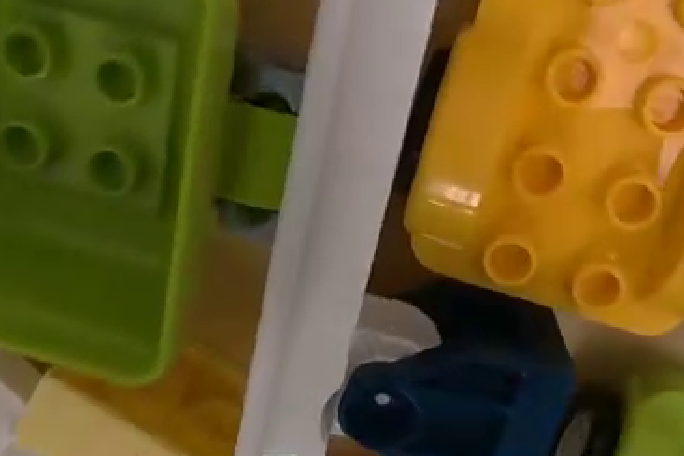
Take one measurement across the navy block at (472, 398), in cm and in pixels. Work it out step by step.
Real span ~ 3.7 cm
Endpoints: (365, 364), (561, 427)
Span in the image = sqrt((561 - 365)**2 + (427 - 364)**2) = 206 px
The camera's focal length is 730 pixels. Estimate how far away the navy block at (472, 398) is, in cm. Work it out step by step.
Depth = focal length * real span / span in the image = 730 * 3.7 / 206 = 13.1 cm
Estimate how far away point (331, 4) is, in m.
0.099
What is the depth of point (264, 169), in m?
0.128
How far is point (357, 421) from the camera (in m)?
0.130
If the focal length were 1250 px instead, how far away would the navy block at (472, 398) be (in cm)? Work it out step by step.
Depth = focal length * real span / span in the image = 1250 * 3.7 / 206 = 22.5 cm
